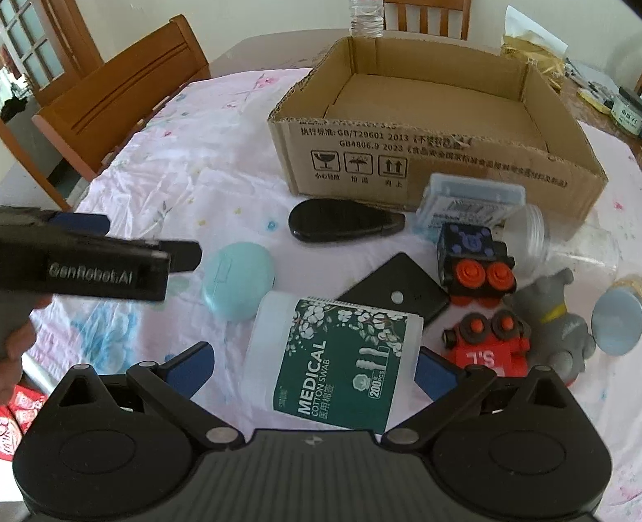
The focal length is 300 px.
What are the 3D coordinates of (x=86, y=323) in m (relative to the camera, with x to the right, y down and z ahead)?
(-0.210, 0.053, 0.211)

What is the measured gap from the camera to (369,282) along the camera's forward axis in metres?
0.197

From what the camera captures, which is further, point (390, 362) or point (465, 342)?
point (465, 342)

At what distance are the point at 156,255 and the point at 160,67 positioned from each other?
1.966 ft

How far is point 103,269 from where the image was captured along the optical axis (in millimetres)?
89

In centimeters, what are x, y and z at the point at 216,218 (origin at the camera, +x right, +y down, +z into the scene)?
(-9.1, -3.7, 25.6)

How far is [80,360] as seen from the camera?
0.191 m

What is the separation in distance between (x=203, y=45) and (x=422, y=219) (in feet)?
5.283

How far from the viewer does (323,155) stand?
0.211 meters

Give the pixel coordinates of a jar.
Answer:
(620, 323)

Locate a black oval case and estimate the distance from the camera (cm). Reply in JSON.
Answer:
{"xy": [344, 226], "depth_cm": 22.1}

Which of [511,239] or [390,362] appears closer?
[390,362]

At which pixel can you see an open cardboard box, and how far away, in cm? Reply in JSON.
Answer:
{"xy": [439, 158], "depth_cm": 18.4}

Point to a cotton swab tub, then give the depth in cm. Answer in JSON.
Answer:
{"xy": [336, 360], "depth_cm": 11.5}

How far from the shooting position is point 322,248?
0.741 feet

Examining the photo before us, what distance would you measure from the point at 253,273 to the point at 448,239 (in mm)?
130

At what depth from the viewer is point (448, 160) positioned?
0.182 m

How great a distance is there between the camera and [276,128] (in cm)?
19.9

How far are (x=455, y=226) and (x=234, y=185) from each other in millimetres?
196

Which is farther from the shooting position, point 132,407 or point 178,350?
point 178,350

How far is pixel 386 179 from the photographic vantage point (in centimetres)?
21.4

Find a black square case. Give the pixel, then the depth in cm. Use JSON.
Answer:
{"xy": [400, 296], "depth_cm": 18.9}

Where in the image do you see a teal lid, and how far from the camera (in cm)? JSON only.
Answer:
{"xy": [238, 282], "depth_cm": 19.5}
